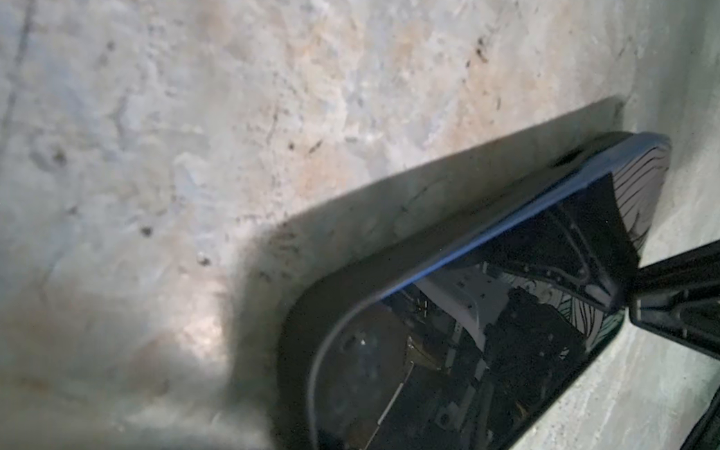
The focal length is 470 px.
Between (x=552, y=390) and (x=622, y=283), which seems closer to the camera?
(x=552, y=390)

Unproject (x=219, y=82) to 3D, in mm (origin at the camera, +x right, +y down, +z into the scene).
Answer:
(-22, -20, 70)

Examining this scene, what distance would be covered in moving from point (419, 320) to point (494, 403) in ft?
0.145

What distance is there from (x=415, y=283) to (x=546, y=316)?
0.193 feet

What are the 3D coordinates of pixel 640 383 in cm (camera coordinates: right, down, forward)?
(14.2, 7.6, 24.8)

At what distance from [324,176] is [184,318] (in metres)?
0.034

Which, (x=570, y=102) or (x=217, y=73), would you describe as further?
(x=570, y=102)

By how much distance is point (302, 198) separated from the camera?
84 mm

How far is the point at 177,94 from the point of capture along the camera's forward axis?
0.066 metres

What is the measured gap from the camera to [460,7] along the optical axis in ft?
0.338

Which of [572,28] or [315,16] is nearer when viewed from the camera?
[315,16]

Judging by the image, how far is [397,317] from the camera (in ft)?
0.291

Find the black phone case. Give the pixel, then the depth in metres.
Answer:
(293,347), 0.081 metres

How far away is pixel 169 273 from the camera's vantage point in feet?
0.229

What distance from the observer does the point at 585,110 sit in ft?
0.494

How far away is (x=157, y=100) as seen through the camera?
64mm

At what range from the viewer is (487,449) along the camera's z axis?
0.125 meters

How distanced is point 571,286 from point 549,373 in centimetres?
2.5
